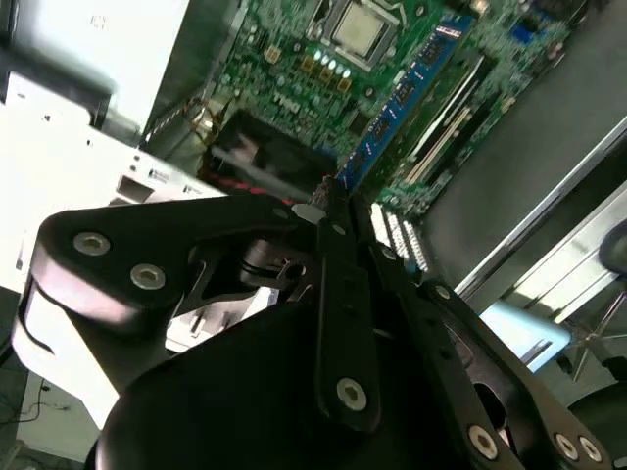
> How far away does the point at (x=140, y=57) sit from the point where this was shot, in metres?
0.209 metres
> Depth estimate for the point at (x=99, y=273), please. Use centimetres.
7.0 centimetres
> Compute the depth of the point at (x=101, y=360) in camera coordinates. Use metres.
0.068 metres
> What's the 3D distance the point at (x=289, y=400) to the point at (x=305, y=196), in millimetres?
190 millimetres
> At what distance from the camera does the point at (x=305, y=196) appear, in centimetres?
25.0 centimetres
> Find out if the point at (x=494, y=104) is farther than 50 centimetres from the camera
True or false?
false
